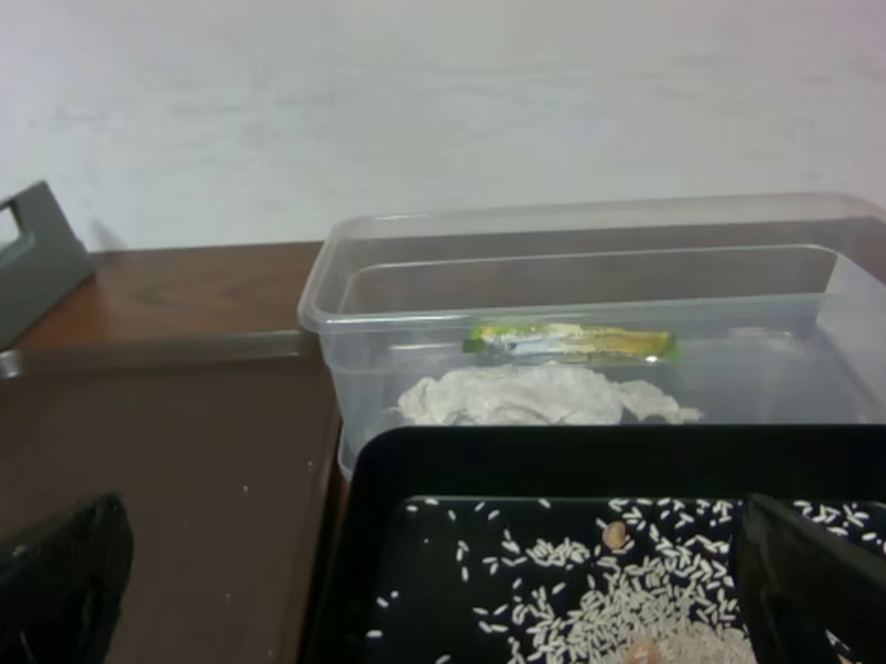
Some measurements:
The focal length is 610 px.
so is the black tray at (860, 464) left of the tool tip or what no
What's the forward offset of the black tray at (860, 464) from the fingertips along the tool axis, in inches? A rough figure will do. around 6 in
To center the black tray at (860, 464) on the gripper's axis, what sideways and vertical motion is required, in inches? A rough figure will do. 8 in right / 4 in down
